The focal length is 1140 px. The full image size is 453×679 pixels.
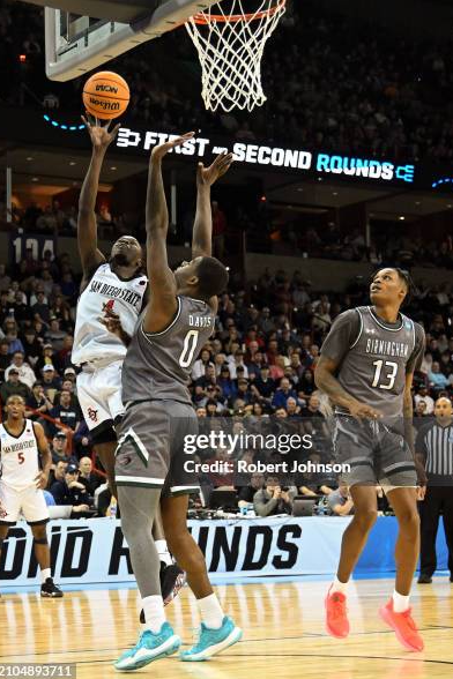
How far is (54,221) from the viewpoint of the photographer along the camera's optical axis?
83.1 ft

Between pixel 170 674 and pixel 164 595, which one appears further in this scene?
pixel 164 595

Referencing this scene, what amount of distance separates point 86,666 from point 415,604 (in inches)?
185

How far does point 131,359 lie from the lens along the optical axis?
19.8 ft

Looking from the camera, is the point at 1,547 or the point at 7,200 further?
the point at 7,200

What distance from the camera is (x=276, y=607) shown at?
31.8ft

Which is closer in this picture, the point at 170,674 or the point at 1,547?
the point at 170,674

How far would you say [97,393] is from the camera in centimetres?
731

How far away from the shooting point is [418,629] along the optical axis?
7.58 metres

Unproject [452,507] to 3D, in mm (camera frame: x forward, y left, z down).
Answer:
(13860, -2737, 2037)

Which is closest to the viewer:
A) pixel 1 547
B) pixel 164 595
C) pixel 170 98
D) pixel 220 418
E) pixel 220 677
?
pixel 220 677

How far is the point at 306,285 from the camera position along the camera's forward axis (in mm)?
27342

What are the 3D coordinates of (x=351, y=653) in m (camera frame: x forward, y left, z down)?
(6.30, -0.69, 1.73)

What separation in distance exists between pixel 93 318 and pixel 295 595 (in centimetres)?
499

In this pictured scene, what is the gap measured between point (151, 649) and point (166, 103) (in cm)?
2091

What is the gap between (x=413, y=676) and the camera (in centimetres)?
533

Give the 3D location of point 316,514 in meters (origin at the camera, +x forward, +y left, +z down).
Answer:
(15.17, -1.19, 2.32)

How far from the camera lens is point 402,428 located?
269 inches

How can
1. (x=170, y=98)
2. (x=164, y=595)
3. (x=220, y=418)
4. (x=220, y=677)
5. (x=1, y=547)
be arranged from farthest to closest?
(x=170, y=98) → (x=220, y=418) → (x=1, y=547) → (x=164, y=595) → (x=220, y=677)

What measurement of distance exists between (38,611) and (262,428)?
818 cm

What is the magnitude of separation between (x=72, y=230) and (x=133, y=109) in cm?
321

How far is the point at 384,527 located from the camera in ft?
49.6

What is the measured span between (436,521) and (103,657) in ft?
26.7
